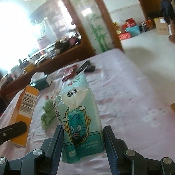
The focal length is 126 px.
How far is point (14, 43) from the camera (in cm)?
188.3
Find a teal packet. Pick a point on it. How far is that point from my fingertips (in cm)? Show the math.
Where the fingertips would meet: at (83, 130), depth ≈ 12.9 cm
Teal packet: at (80, 116), depth ≈ 11.1 cm
Forward = object depth - fingertip depth = 11.1 - 12.9 = -1.8 cm
Right of the fingertips ≈ -0.3 cm
Down from the fingertips ≈ -1.8 cm
Total distance = √(forward² + right² + down²) = √((-1.8)² + (-0.3)² + (-1.8)²) = 2.6 cm
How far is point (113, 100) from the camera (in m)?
0.396
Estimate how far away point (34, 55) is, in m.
1.165
